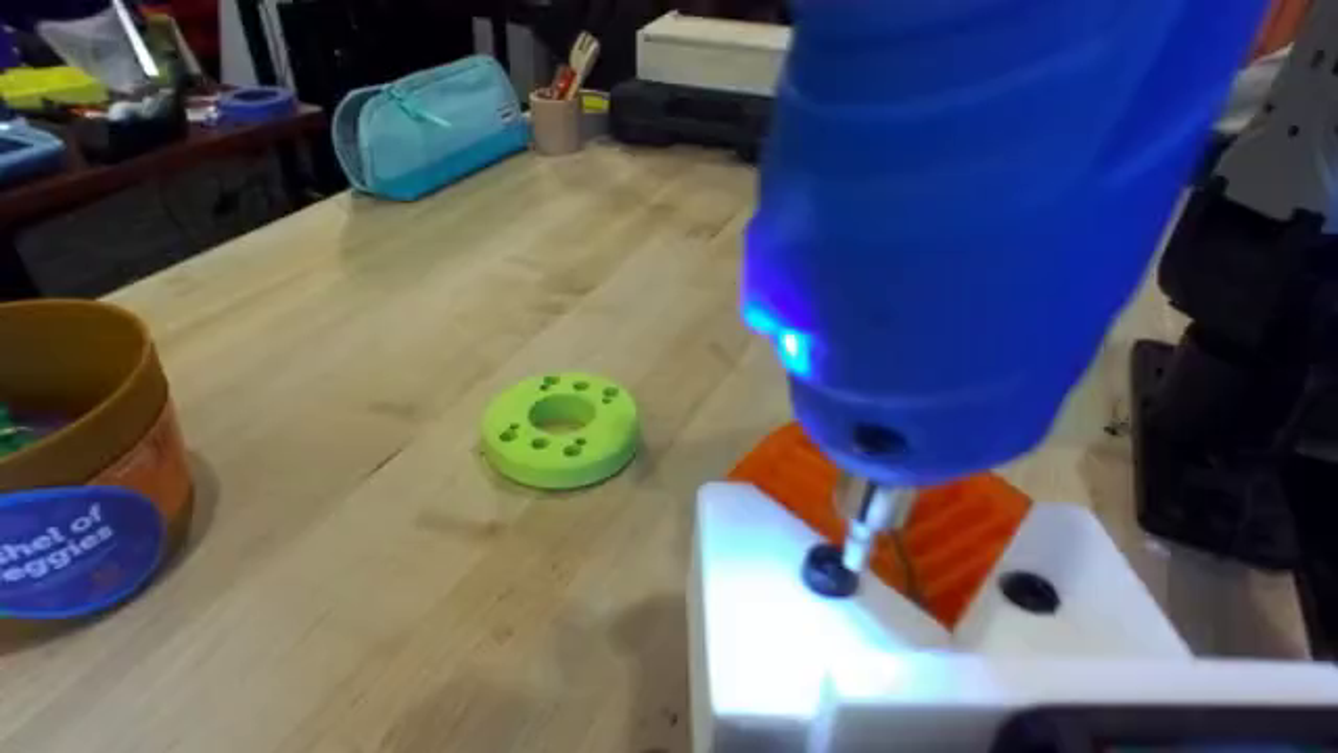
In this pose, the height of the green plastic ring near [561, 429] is 0.8 inches.
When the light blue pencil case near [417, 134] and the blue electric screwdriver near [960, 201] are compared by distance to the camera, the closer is the blue electric screwdriver.
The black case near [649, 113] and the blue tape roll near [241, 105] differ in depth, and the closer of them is the black case.
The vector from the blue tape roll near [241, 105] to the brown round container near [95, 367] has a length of 42.9 inches.
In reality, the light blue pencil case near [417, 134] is 4.1 inches wide.
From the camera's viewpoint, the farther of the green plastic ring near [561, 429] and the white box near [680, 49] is the white box.
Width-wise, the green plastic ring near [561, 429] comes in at 3.3 inches.
